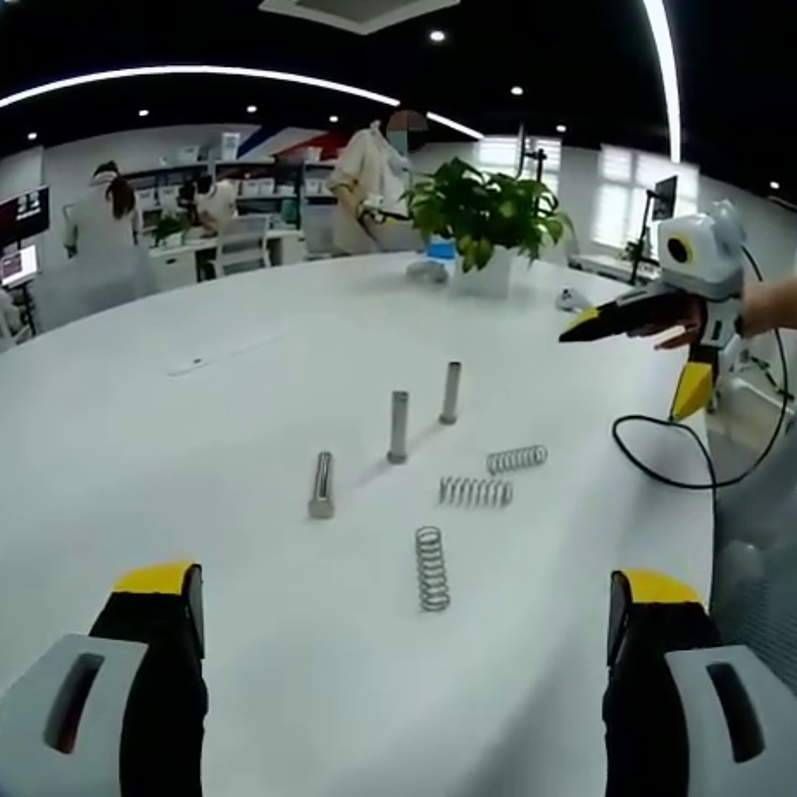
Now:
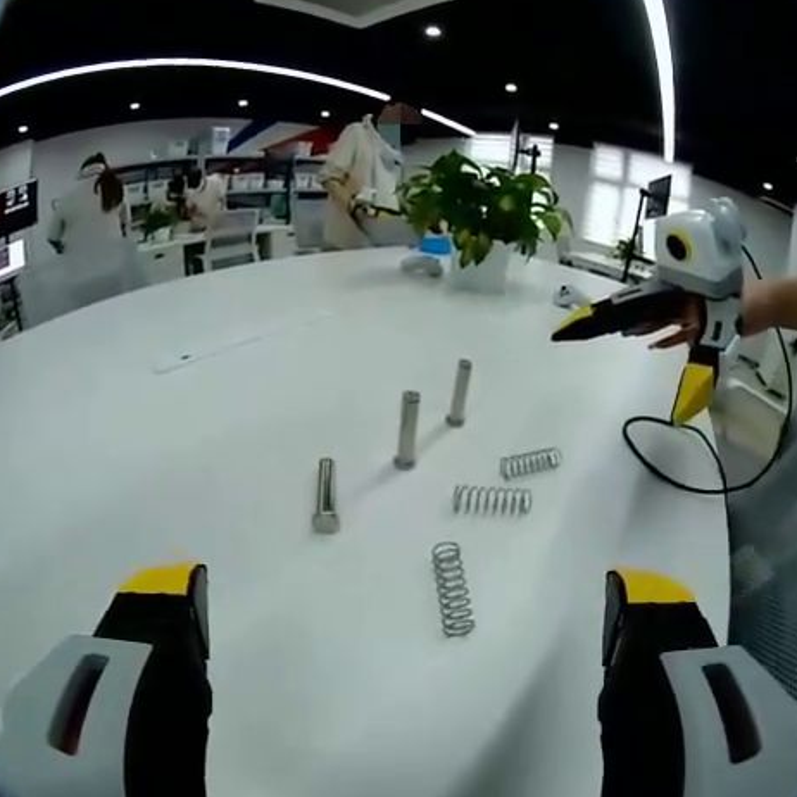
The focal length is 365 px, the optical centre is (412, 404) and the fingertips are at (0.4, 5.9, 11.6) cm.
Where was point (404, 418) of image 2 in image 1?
[395, 415]
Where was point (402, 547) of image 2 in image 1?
[391, 534]
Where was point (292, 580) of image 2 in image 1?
[288, 560]
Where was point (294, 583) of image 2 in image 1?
[289, 563]
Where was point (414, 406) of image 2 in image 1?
[404, 404]
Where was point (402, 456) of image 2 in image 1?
[395, 451]
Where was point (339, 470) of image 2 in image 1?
[336, 463]
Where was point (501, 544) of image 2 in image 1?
[482, 532]
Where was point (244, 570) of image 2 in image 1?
[239, 559]
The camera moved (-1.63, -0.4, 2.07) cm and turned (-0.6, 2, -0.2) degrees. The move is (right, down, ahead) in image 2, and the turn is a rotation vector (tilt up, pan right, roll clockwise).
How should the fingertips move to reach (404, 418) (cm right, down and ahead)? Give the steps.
In image 1: (395, 415)
Lens distortion: small
Without the rotation = (395, 415) rotated by (0.6, -2, 0.2) degrees = (382, 411)
Parallax in x = 382 - 404 = -22 px
Pixels from centre = 382 - 412 = -30 px
Depth = (focal length · move right - pixels from centre · move ahead) / parallax = (365 · (-1.63) - (-30) · 2.07) / (-22) = (-594.95 - (-62.1)) / (-22) = -532.85 / (-22) = 24.2 cm
Right of the camera = (x - centre x) · depth / focal length = (404 - 412) · 24.2 / 365 = -0.5 cm
Down from the camera = (y - centre y) · depth / focal length = (418 - 404) · 24.2 / 365 = 0.9 cm
Offset = (right, down, depth) - fingertips = (-0.5, 0.9, 24.2) - (0.4, 5.9, 11.6) = (-0.9, -5.0, 12.6) cm
Between the fingers? no
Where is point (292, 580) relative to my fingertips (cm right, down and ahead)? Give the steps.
In image 1: (288, 560)
Lens distortion: too large to triangulate
Estimated depth ≈ 17.0 cm
Right of the camera ≈ -6.4 cm
Down from the camera ≈ 9.4 cm
Offset = (right, down, depth) - fingertips = (-6.4, 9.4, 17.0) - (0.4, 5.9, 11.6) = (-6.8, 3.5, 5.4) cm
Between the fingers? no
